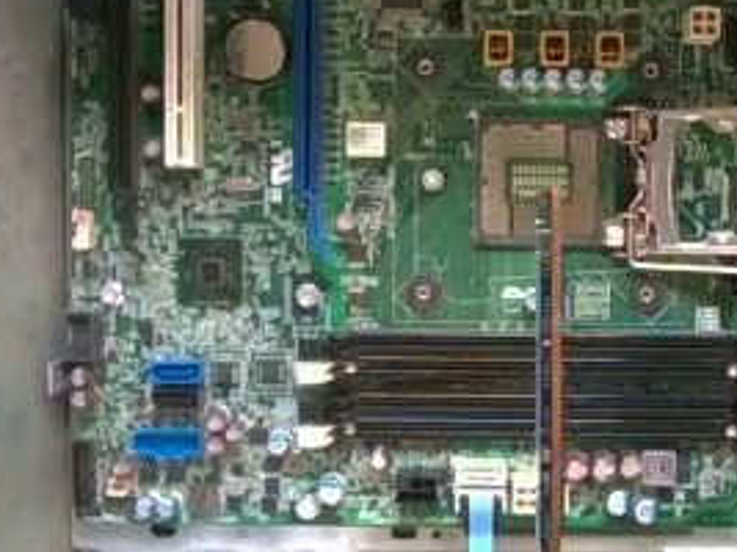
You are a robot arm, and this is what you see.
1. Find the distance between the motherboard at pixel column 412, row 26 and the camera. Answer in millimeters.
I'd estimate 364 mm.
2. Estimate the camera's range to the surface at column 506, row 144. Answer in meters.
I'd estimate 0.361 m.
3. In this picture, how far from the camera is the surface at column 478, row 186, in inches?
It's roughly 14.3 in from the lens.
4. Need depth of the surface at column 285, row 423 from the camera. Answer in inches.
Estimated at 14.8 in.
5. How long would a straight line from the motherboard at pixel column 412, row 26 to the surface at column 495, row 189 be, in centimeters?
The distance is about 6.1 cm.
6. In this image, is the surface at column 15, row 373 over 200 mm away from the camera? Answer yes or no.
Yes
